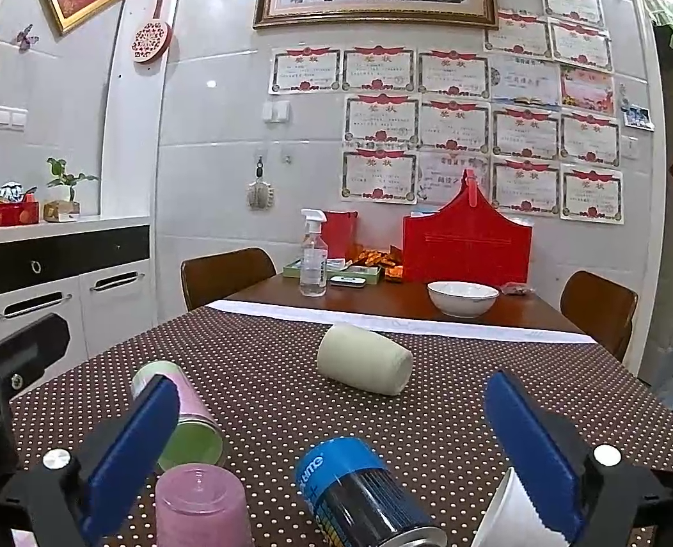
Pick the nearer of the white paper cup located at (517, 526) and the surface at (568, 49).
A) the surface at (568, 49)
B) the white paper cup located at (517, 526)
B
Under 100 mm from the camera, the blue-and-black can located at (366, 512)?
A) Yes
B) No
B
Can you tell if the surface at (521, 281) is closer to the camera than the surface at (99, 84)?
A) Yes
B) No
A
